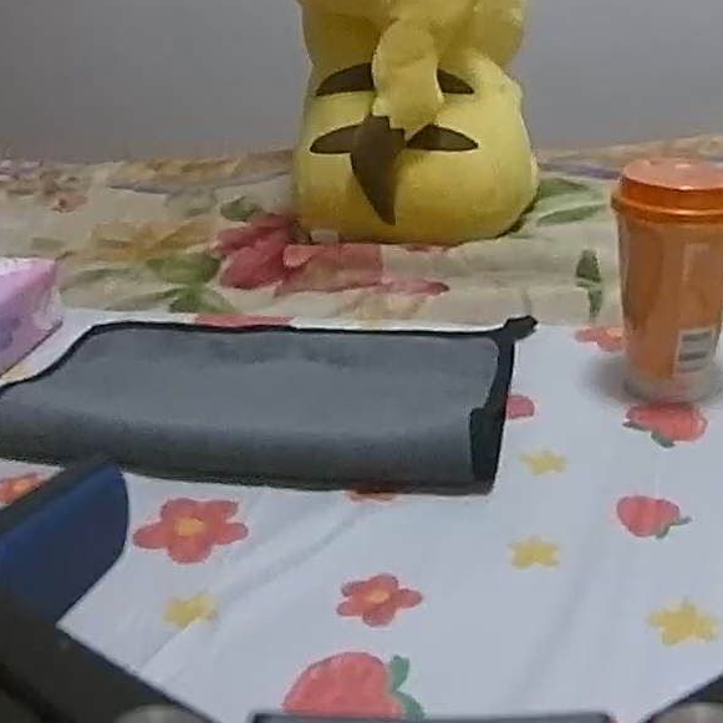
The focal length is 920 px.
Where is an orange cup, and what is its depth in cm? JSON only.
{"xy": [683, 212], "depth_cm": 49.7}
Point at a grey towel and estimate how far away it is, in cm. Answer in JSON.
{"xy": [324, 408], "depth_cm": 51.4}
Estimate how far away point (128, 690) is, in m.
0.061
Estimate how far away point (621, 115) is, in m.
1.850
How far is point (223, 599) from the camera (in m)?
0.377
